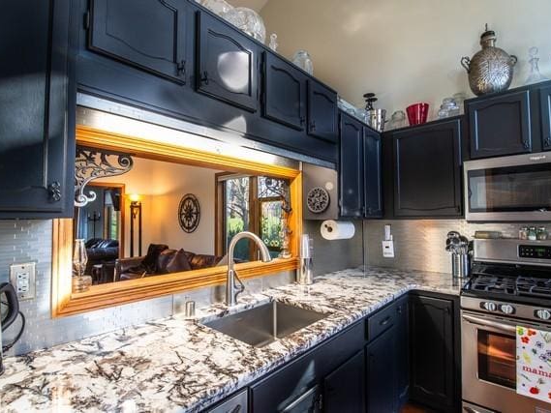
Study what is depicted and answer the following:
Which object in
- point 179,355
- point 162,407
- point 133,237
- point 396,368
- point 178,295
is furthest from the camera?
point 133,237

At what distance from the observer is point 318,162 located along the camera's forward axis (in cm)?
202

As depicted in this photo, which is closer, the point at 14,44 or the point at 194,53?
the point at 14,44

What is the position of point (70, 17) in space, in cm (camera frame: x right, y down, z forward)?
(-63, -58, 90)

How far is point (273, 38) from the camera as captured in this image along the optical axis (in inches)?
75.9

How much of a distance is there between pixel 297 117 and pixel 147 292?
4.08 feet

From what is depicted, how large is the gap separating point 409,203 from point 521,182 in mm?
754

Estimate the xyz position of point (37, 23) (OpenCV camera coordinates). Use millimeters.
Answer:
(-678, -521, 835)

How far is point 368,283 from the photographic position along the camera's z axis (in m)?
2.23

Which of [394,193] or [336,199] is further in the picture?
[394,193]

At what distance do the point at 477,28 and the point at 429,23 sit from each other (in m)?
0.40

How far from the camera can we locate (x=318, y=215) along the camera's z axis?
2.19 meters

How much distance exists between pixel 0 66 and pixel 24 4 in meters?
0.20

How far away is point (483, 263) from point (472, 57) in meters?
1.66

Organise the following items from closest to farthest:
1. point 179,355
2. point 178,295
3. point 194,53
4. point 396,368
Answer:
point 179,355
point 194,53
point 178,295
point 396,368

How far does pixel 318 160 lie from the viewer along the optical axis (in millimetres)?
2008

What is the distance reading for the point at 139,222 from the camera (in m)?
2.52

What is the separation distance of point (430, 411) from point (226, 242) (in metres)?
1.92

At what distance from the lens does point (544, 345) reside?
1645 mm

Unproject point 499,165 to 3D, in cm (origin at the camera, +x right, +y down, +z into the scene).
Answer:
(157, -29, 213)

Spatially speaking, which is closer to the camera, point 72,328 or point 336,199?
point 72,328

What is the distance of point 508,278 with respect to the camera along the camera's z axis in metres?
2.16

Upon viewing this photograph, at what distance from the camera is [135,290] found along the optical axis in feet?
4.26
